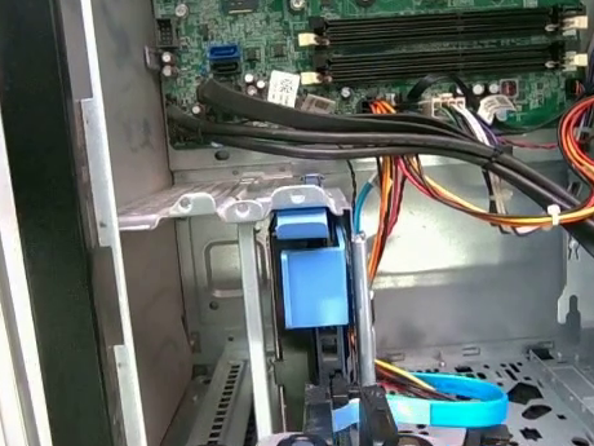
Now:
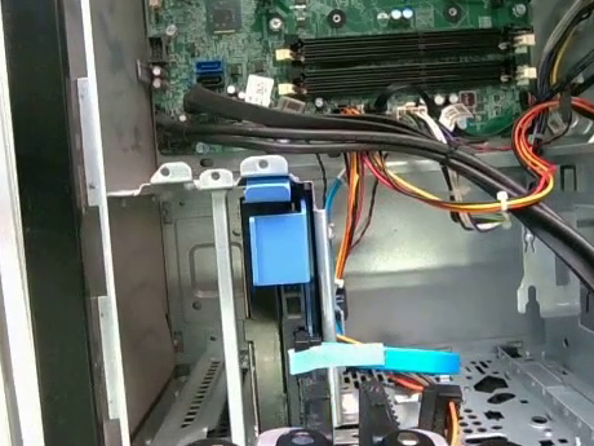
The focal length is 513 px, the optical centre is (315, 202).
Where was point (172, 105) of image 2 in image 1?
[184, 94]
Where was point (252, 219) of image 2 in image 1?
[284, 255]
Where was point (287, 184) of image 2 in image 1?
[323, 217]
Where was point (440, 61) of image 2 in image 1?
[480, 45]
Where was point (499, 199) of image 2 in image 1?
[550, 213]
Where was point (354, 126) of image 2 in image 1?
[389, 127]
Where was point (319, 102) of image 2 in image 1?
[346, 92]
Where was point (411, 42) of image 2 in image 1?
[448, 23]
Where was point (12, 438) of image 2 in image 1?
[27, 436]
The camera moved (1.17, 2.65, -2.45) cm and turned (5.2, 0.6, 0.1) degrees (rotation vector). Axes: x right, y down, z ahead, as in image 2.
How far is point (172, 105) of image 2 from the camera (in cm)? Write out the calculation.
Same point in image 1: (184, 94)
Lens distortion: small
Without the rotation = (184, 94) rotated by (-5.2, -0.6, -0.1) degrees = (180, 142)
Disparity in y = 142 − 105 = 37 px
Pixels from centre = 142 − 202 = -60 px
Depth = (focal length × move down − pixels from centre × move ahead) ÷ disparity = (513 × 2.65 − (-60) × (-2.45)) ÷ 37 = (1359.45 − 147) ÷ 37 = 1212.45 ÷ 37 = 32.8 cm
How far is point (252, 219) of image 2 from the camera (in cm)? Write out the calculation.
Same point in image 1: (284, 255)
Lens distortion: small
Without the rotation = (284, 255) rotated by (-5.2, -0.6, -0.1) degrees = (278, 303)
Disparity in y = 303 − 219 = 84 px
Pixels from centre = 303 − 202 = 101 px
Depth = (focal length × move down − pixels from centre × move ahead) ÷ disparity = (513 × 2.65 − 101 × (-2.45)) ÷ 84 = (1359.45 − (-247.45)) ÷ 84 = 1606.9 ÷ 84 = 19.1 cm
